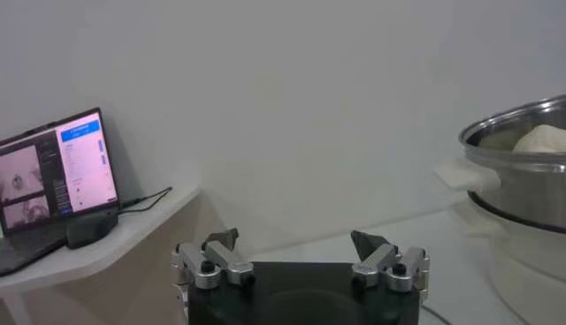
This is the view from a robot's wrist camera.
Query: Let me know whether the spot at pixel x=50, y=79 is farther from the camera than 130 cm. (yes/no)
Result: No.
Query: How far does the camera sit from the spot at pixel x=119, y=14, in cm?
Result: The depth is 66 cm.
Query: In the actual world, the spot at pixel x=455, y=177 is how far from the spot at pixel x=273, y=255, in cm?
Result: Around 47 cm.
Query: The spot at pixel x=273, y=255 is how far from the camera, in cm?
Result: The spot at pixel x=273, y=255 sits about 69 cm away.
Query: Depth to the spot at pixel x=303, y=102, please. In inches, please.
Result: It's 25 in away.
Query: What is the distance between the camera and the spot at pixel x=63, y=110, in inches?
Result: Maybe 29 in.
